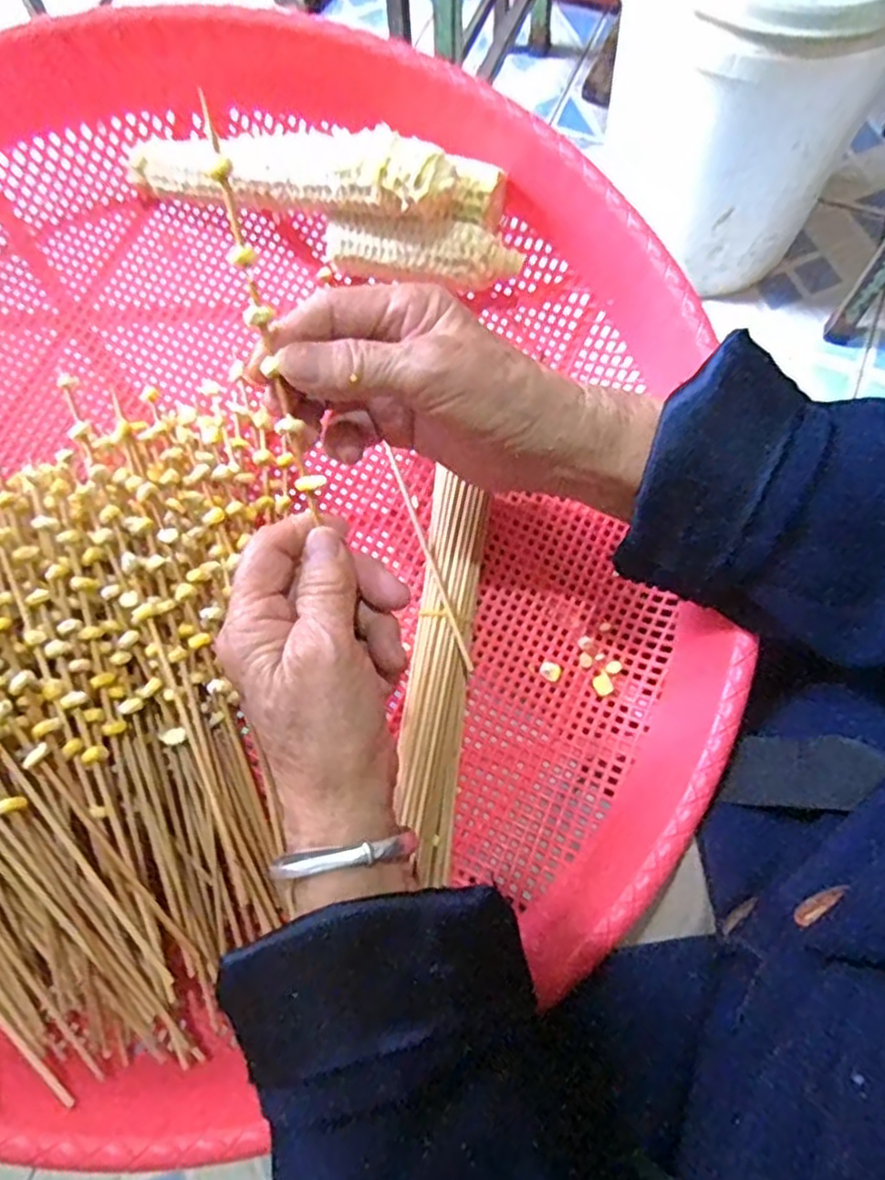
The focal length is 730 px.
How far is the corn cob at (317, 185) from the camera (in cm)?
37.7
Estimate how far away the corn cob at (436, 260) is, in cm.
39.2
